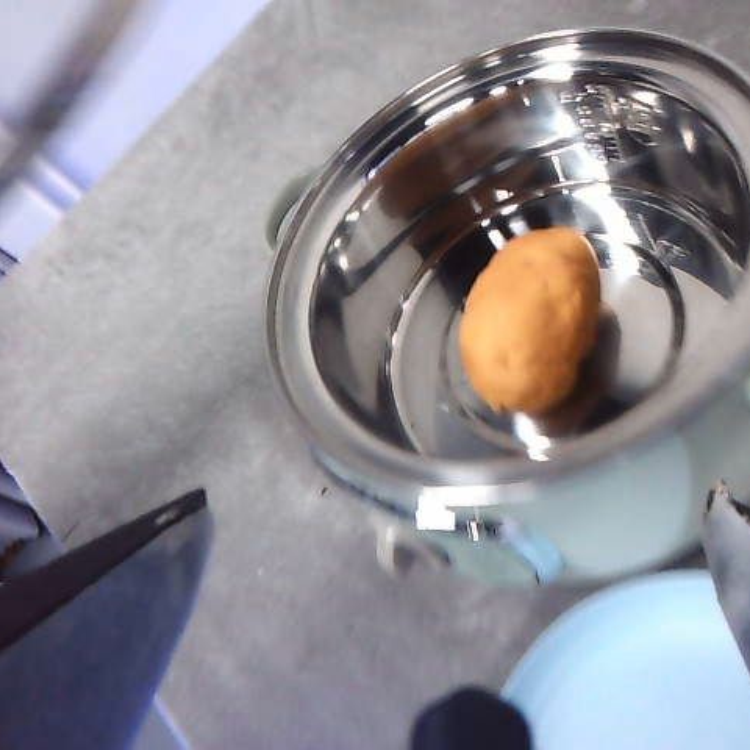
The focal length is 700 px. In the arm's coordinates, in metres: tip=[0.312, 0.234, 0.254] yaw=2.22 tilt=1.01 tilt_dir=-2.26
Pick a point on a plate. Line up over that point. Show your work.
Plate: pixel (641, 667)
Where the gripper would land: (631, 708)
Offset right in the image ≈ 0.006 m
Offset up in the image ≈ 0.015 m
Image right, in the arm's axes = (cos(yaw), sin(yaw)) = (cos(2.22), sin(2.22)) = (-0.605, 0.797)
Image up, in the arm's axes = (-sin(yaw), cos(yaw)) = (-0.797, -0.605)
Move = offset right * image right + offset up * image up = 0.006 * (-0.605, 0.797) + 0.015 * (-0.797, -0.605) = (-0.016, -0.004) m
Target = tip + move = (0.312, 0.234) + (-0.016, -0.004) = (0.296, 0.230) m
Length of the move = sqrt((-0.016)^2 + (-0.004)^2) = 0.016 m
Lined up before moving (within 0.02 m)? 0.016 < 0.02, so yes
